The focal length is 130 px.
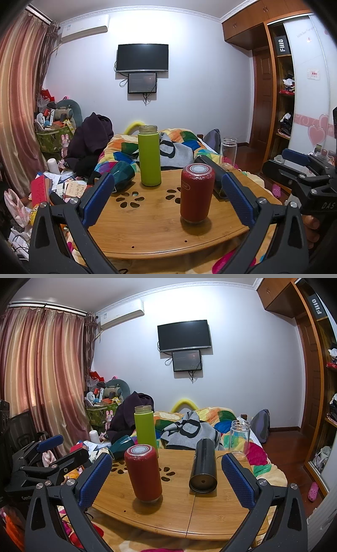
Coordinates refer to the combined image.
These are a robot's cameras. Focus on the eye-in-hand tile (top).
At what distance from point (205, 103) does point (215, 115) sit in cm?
27.3

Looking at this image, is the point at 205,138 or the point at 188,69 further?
the point at 205,138

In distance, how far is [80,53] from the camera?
4.466 ft

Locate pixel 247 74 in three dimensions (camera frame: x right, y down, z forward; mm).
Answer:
(1580, -1233, 2030)

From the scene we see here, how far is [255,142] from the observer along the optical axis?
2211mm

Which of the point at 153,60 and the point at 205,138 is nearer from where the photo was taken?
the point at 153,60

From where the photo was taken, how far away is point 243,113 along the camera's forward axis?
2225 mm

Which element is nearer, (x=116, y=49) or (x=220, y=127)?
(x=116, y=49)

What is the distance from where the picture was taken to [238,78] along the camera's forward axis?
201.5 centimetres

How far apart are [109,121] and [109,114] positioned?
750mm

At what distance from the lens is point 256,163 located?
171.7 cm

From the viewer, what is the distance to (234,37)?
1.507 metres

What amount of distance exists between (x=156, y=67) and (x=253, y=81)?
192.4cm

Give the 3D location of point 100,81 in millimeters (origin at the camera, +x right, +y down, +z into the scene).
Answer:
(-988, -793, 1579)

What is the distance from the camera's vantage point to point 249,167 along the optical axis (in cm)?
161.9

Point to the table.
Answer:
(147, 228)

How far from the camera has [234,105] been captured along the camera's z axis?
213.9 cm

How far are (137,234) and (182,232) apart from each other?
91 mm
